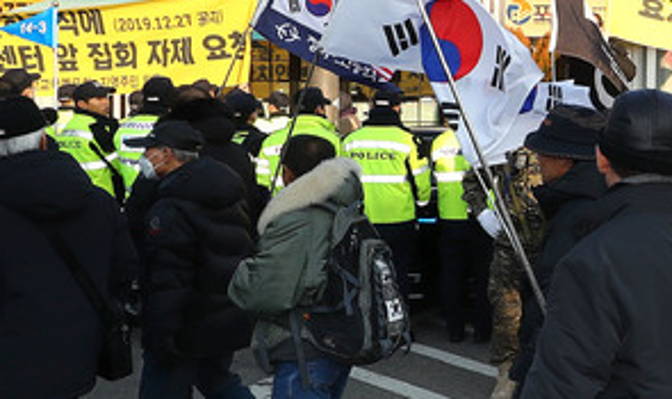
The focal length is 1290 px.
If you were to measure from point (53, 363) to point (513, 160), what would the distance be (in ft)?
12.5

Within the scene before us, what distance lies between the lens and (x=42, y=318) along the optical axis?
4610 mm

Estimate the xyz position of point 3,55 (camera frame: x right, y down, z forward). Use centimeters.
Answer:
(-331, -143, 1286)

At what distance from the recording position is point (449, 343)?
9.84 metres

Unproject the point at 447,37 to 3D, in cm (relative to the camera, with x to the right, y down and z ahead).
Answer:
(48, -70, 556)

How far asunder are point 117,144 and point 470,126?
581 cm

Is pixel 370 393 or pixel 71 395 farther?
pixel 370 393

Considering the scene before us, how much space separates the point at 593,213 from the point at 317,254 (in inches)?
71.8

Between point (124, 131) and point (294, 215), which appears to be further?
point (124, 131)

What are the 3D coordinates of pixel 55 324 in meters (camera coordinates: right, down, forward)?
(-1.00, 0.45, 4.64)

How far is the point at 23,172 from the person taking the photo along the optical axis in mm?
4594

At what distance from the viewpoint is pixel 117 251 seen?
16.6 feet

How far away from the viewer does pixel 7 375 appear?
4.56 m

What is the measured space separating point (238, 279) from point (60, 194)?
806 mm

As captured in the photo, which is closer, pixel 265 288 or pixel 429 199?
pixel 265 288

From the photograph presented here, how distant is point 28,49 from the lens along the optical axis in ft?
42.2

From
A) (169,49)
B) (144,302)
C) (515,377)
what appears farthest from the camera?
(169,49)

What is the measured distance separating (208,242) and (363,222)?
0.77 m

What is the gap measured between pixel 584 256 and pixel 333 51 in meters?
3.11

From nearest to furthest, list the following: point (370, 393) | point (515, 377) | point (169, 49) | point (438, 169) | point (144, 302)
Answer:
point (515, 377), point (144, 302), point (370, 393), point (438, 169), point (169, 49)

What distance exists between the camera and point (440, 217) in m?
9.81

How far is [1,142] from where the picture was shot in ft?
15.3

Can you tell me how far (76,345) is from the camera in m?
4.69
